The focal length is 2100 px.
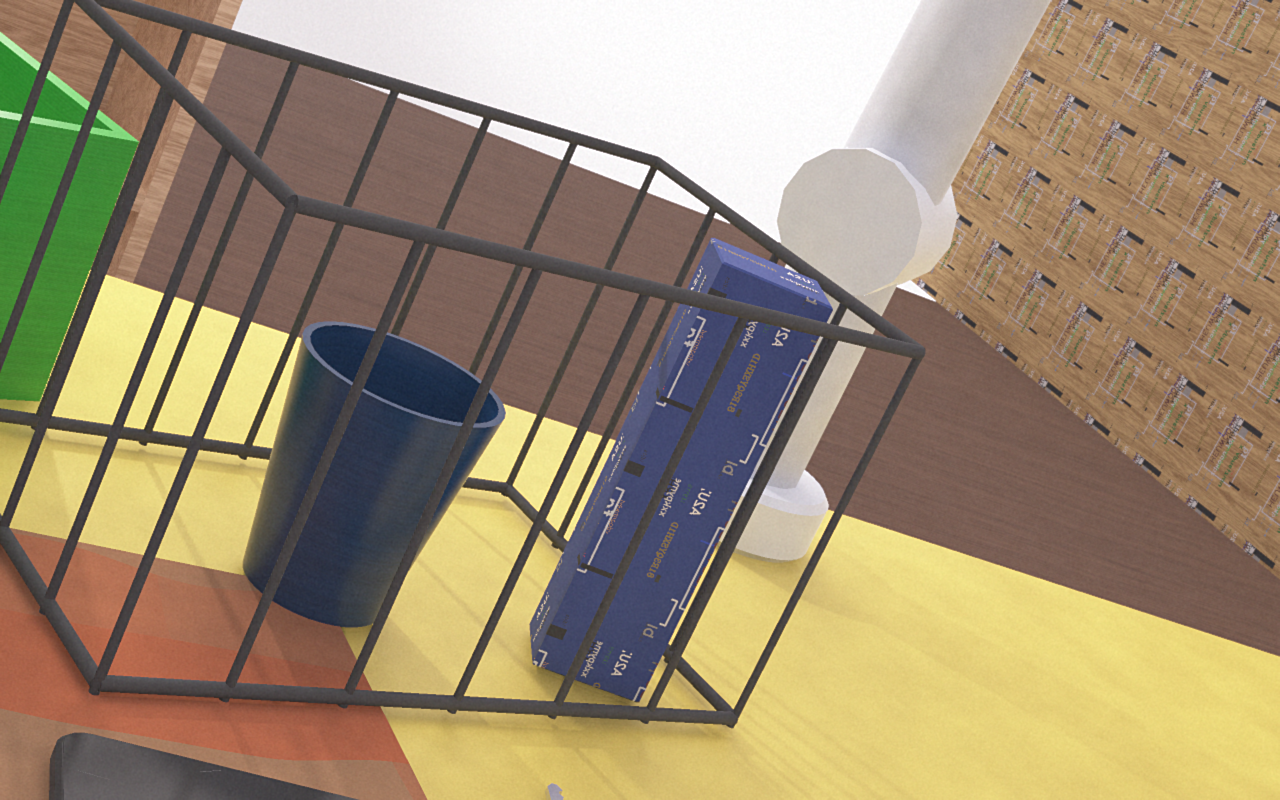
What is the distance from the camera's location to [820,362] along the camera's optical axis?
79.3 centimetres

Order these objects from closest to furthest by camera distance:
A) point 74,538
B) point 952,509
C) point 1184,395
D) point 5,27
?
point 74,538
point 5,27
point 952,509
point 1184,395

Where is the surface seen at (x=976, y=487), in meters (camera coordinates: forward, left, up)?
(4.276, -0.686, -0.178)

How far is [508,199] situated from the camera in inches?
190.17

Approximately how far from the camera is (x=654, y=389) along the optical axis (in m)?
0.820

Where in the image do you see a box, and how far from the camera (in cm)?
(693, 483), 82.2 cm

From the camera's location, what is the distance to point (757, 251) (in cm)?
552.7

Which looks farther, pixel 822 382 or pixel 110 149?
pixel 822 382

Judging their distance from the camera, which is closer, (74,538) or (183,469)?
(183,469)

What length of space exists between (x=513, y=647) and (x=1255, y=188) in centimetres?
449.0

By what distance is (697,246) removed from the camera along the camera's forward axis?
3.040 ft

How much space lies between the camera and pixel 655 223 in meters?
5.292

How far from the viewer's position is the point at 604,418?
3.619 meters

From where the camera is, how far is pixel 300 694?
726 mm

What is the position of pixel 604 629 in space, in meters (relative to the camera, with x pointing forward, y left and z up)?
(0.839, 0.014, -0.092)

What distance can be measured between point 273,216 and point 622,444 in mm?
3133

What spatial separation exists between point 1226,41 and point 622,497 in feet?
15.574

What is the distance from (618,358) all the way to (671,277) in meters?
4.096
